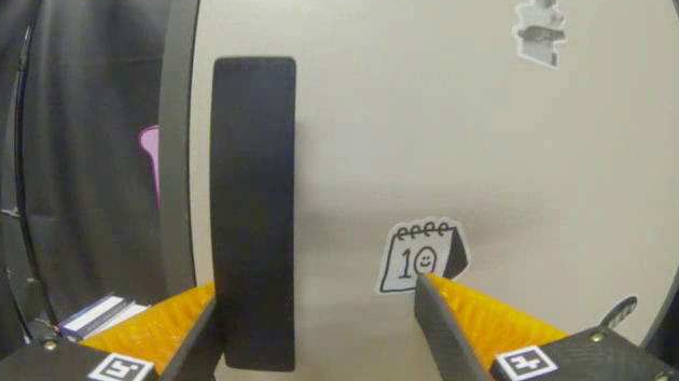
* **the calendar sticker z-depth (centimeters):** 15.5
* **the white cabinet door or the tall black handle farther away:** white cabinet door
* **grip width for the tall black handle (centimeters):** 2.9
